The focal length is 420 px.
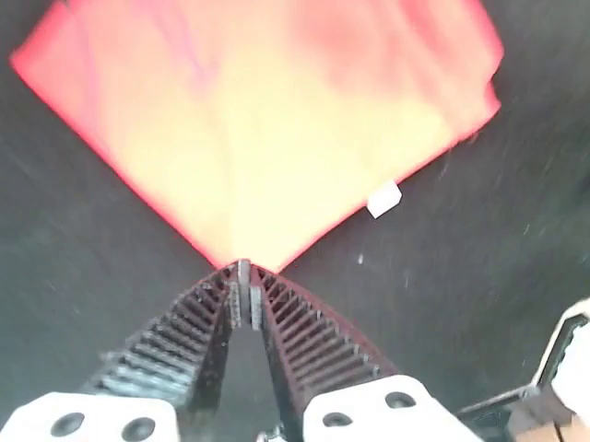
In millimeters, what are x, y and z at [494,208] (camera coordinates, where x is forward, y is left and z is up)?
(211, -105, 4)

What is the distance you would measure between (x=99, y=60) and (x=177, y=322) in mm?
152

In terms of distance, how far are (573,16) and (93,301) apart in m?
0.278

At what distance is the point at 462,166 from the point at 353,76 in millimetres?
69

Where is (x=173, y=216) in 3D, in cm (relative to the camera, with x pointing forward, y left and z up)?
(22.1, 5.9, -0.1)

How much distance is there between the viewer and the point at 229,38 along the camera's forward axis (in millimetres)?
193

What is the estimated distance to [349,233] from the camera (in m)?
0.220

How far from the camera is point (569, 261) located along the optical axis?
0.219m

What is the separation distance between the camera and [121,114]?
20.5 cm

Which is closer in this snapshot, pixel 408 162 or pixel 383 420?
pixel 383 420

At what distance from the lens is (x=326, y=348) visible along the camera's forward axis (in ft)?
0.304

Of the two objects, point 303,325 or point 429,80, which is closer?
point 303,325

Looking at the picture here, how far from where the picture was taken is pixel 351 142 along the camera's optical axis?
0.206 metres

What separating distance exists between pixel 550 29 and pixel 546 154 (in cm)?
5.6

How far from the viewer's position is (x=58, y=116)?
205mm

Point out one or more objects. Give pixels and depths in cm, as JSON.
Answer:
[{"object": "red shirt", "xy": [266, 121], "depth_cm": 20.4}]

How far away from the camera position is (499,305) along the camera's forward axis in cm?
23.0

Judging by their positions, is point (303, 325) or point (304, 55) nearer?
point (303, 325)
